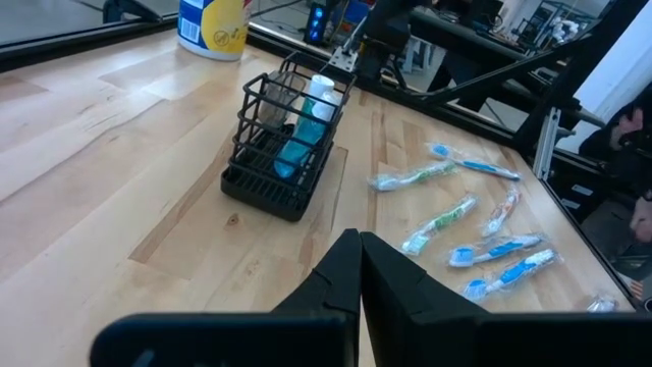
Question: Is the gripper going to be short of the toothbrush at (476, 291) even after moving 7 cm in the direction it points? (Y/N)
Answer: Y

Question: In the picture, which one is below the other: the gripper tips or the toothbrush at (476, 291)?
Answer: the toothbrush at (476, 291)

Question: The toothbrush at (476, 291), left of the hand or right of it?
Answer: right

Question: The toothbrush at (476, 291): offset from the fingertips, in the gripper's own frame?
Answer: 11.5 cm to the right; 12.3 cm down; 13.6 cm forward

